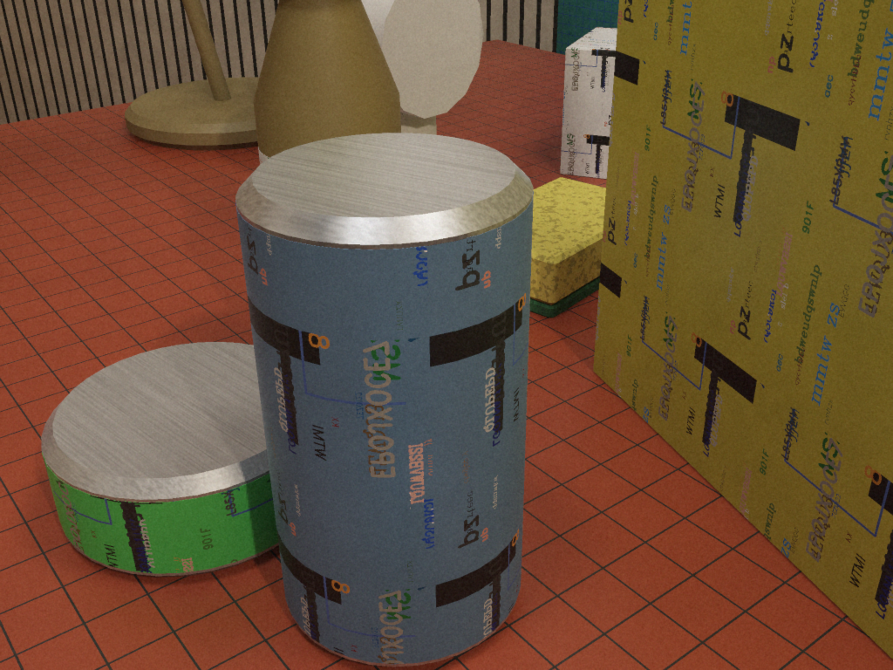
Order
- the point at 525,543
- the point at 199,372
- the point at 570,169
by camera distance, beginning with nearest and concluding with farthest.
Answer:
the point at 525,543 < the point at 199,372 < the point at 570,169

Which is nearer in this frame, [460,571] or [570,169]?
[460,571]

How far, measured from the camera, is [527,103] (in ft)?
2.40

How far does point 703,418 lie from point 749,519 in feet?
0.11

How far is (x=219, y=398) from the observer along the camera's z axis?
0.951ft

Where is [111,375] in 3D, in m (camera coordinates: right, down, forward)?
(-0.108, 0.013, 0.303)

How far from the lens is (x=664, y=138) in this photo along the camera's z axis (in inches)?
11.53

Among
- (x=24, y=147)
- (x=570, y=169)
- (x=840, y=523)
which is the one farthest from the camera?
(x=24, y=147)

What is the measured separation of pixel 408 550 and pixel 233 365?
0.380 feet

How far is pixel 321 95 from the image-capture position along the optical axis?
29.4 cm

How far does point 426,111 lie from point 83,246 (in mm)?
203

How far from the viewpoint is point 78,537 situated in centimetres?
27.0

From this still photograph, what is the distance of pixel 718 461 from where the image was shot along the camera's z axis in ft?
0.98

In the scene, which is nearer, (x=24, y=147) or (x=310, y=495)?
(x=310, y=495)

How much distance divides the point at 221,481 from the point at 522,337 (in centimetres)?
9.8

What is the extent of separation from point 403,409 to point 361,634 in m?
0.07

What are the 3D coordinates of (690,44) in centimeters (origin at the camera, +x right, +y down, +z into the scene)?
(7.1, -8.4, 27.2)

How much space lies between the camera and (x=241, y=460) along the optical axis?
0.26 m

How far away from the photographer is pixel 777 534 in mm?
276

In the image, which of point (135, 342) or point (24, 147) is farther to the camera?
point (24, 147)

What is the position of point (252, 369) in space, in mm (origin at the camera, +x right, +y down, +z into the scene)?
(-63, 11, 305)

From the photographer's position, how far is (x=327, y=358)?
196 mm
